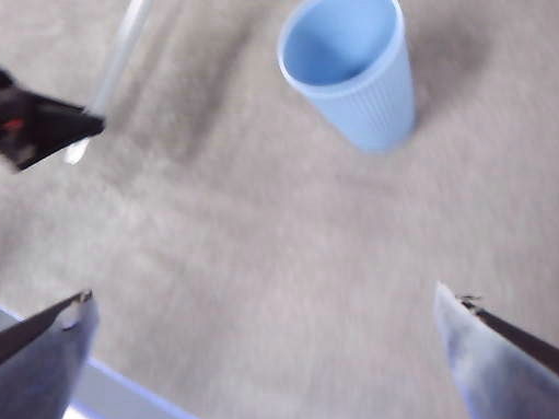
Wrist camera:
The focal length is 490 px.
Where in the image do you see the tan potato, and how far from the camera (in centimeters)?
no tan potato visible

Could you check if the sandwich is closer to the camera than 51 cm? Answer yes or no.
not in view

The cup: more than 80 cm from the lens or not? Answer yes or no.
no

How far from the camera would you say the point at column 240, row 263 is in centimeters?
41.7

